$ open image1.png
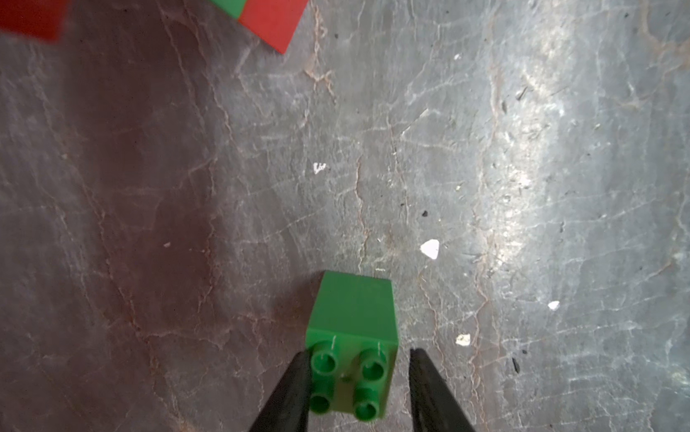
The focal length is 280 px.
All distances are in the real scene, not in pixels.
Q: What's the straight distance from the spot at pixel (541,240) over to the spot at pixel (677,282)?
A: approx 6.5 cm
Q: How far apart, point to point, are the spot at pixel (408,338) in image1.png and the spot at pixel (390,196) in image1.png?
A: Just about 6.8 cm.
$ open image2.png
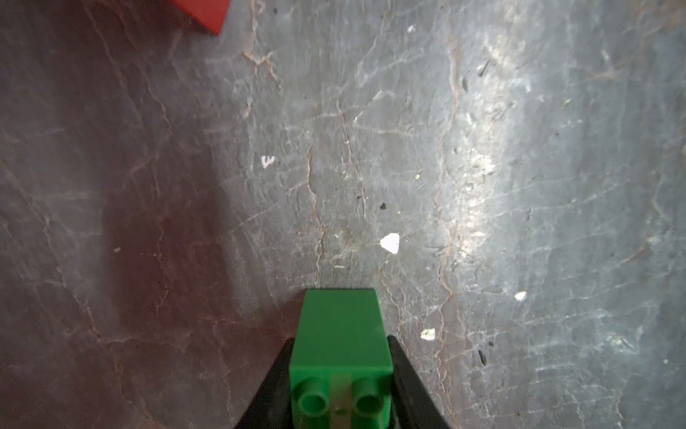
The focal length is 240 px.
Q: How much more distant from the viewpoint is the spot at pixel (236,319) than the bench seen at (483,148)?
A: About 2.5 cm.
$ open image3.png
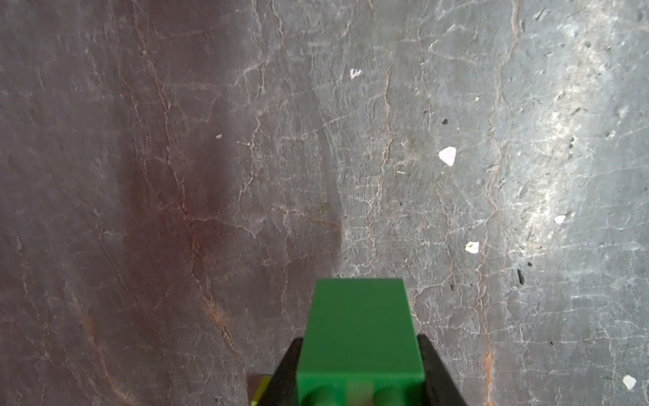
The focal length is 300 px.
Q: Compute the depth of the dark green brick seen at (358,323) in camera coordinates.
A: Looks like 8.7 cm.
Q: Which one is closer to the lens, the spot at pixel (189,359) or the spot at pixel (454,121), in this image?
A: Looks like the spot at pixel (454,121).
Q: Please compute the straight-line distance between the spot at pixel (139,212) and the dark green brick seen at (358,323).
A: ~16.4 cm
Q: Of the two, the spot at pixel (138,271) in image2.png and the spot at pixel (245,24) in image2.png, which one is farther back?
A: Probably the spot at pixel (138,271) in image2.png.
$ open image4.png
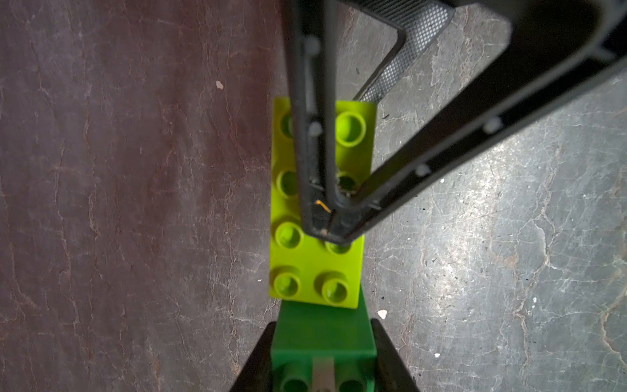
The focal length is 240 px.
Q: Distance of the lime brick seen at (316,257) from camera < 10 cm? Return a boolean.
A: True
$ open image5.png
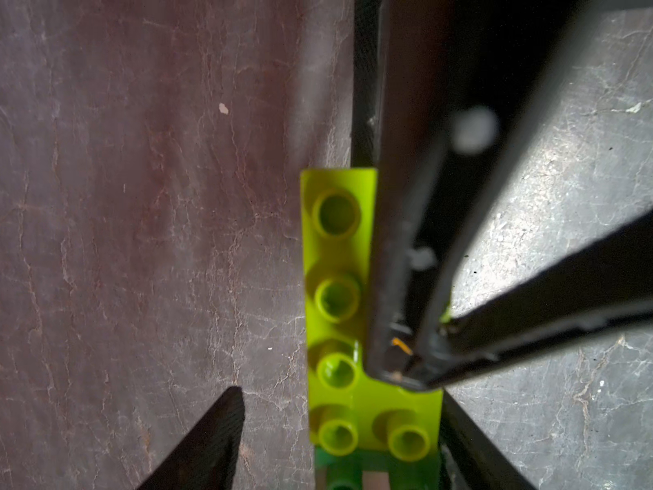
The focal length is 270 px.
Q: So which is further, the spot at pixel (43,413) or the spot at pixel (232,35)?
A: The spot at pixel (43,413).
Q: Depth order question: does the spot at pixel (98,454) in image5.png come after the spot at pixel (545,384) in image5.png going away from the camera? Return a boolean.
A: True
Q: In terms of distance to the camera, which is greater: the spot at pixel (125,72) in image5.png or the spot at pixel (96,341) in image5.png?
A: Farther: the spot at pixel (96,341) in image5.png
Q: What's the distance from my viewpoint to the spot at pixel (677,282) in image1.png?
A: The camera is 11.7 cm from the spot at pixel (677,282) in image1.png.
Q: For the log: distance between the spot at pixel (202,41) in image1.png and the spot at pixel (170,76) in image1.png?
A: About 1.9 cm apart.
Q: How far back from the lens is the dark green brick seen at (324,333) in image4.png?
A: Roughly 7.7 cm from the viewpoint.
